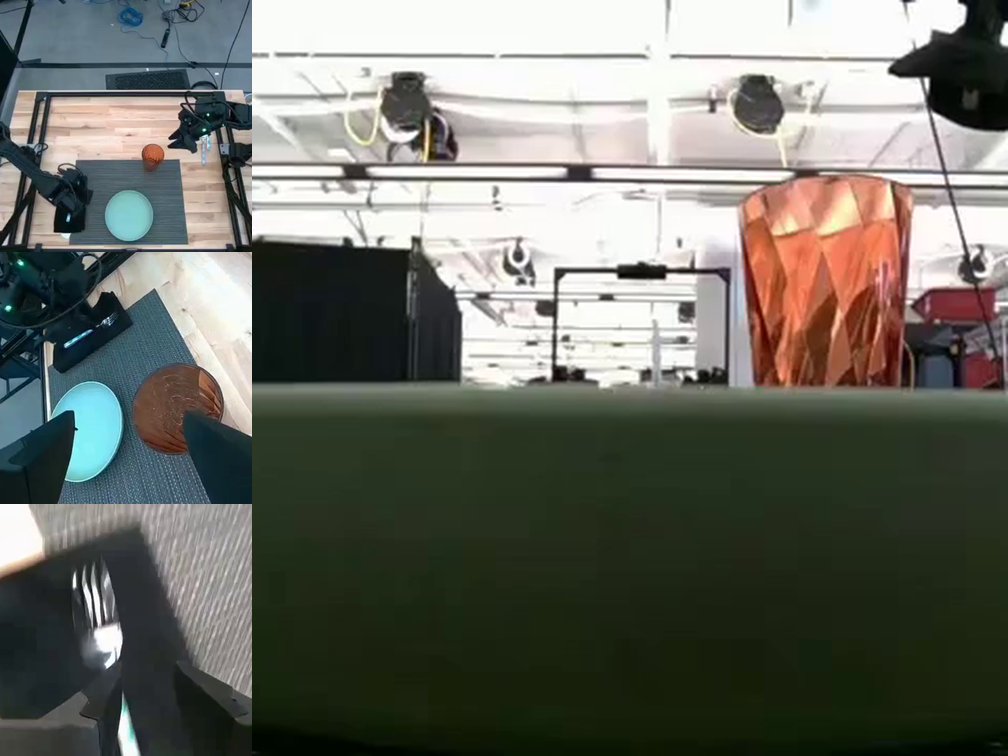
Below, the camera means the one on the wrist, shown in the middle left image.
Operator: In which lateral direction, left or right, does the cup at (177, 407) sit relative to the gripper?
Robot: right
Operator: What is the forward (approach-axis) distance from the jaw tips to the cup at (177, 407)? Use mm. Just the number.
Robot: 92
